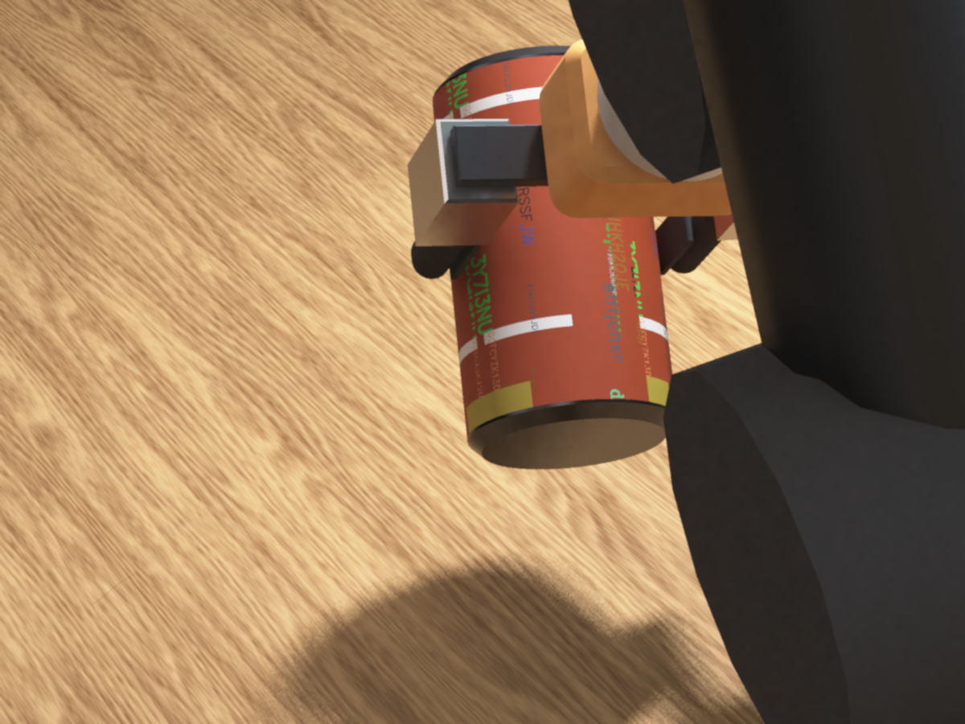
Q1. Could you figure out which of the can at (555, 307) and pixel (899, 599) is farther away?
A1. the can at (555, 307)

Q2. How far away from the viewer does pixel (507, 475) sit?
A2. 1264 millimetres

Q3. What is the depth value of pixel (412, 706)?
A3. 1140 millimetres

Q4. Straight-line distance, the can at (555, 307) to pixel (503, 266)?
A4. 22 millimetres

